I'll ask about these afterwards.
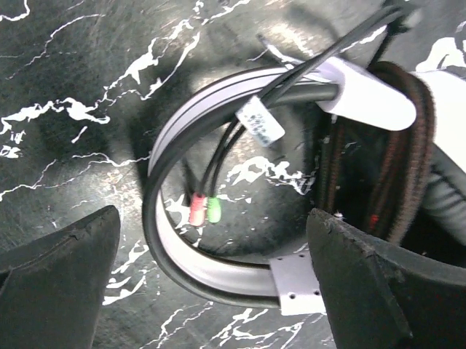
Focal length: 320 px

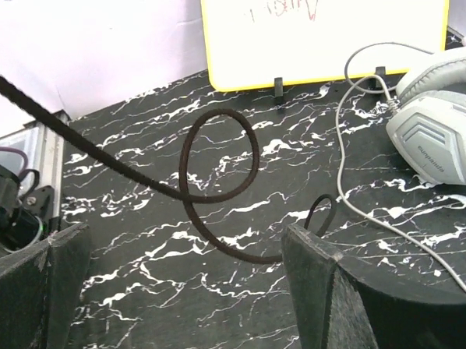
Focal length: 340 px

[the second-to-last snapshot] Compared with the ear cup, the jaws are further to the left in the image.
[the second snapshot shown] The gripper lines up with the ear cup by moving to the right.
